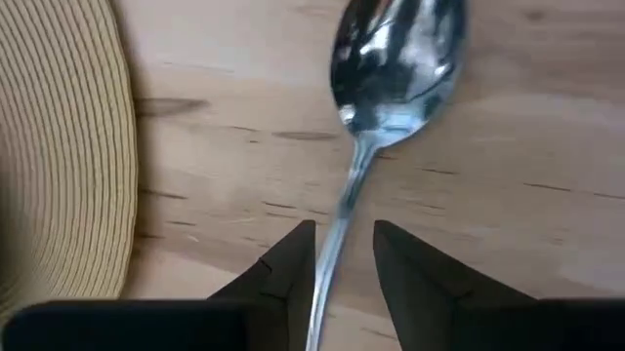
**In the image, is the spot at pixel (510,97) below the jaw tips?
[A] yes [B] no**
B

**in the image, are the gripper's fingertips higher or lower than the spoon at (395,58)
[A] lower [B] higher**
A

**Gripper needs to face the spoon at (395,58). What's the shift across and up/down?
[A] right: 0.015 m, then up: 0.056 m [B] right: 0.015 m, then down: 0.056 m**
A

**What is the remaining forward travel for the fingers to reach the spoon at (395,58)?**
0.011 m

